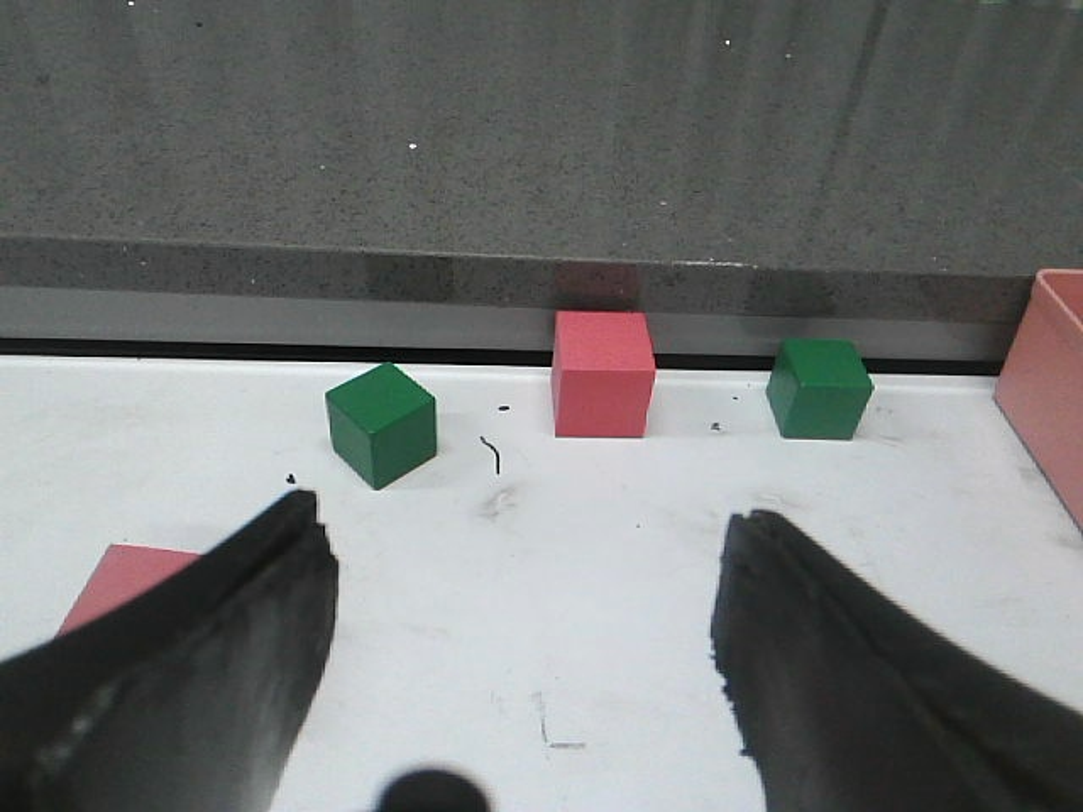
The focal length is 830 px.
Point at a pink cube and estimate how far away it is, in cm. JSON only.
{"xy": [603, 354], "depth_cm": 52.0}
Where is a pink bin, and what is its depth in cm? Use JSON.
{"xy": [1039, 388], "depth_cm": 54.3}
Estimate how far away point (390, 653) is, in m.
0.42
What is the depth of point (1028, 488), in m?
0.54
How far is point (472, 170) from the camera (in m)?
0.62
